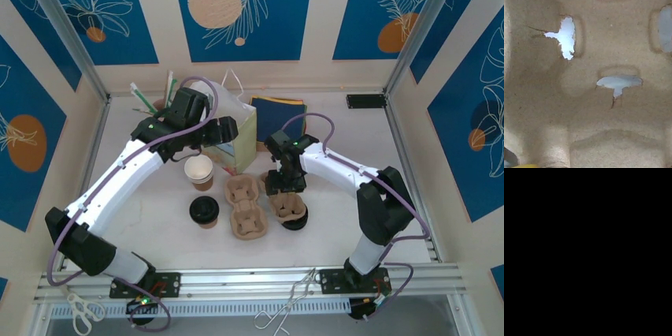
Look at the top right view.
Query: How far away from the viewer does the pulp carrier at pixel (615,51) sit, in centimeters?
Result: Looks like 13cm.
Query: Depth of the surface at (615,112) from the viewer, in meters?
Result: Looks like 0.10m.
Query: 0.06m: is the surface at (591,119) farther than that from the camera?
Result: yes
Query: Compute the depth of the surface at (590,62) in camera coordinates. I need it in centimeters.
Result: It's 13cm away.
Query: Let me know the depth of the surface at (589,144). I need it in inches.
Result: That's 4in.
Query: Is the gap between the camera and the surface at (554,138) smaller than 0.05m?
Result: no
